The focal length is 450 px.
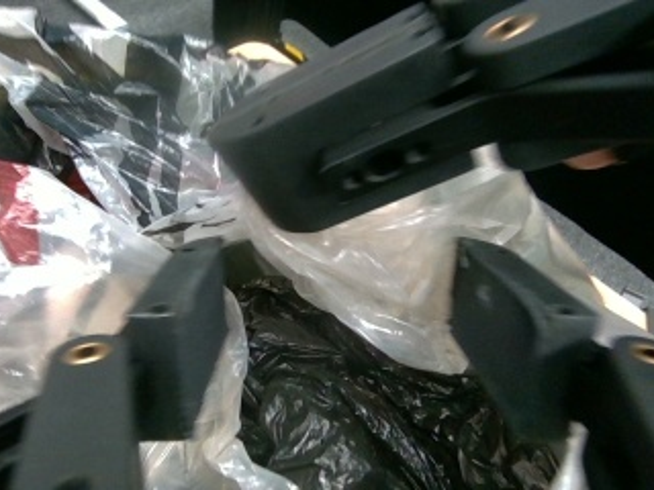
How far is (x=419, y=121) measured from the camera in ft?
0.228

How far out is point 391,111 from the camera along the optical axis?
0.071 meters

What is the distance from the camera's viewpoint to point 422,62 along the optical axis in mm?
68

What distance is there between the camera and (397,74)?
68 millimetres

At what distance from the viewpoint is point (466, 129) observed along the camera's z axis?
70 mm
